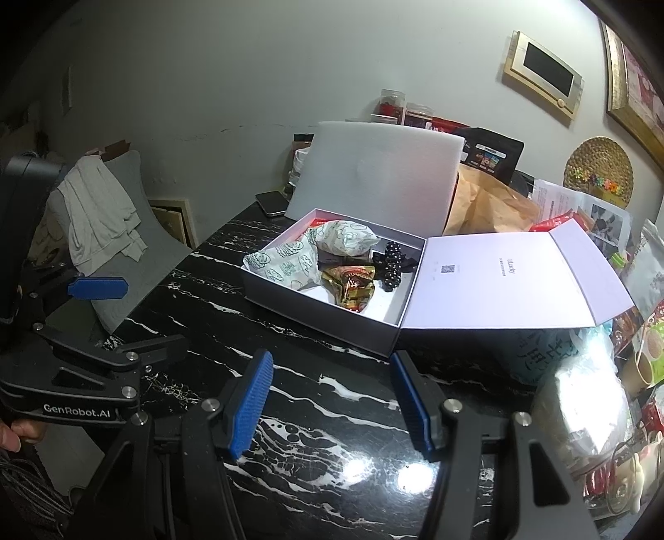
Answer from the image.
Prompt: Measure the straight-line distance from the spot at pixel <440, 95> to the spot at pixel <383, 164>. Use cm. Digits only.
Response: 30.0

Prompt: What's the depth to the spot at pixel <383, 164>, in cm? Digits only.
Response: 43.2

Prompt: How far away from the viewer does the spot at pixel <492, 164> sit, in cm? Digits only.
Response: 35.1

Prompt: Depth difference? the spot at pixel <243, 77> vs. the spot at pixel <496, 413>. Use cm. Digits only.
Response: 30.6

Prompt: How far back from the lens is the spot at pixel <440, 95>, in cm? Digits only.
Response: 45.5

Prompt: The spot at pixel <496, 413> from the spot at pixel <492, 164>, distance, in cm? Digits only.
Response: 40.3

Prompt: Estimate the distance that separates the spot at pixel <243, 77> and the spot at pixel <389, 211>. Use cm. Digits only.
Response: 63.1

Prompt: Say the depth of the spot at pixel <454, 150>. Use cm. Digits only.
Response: 33.4

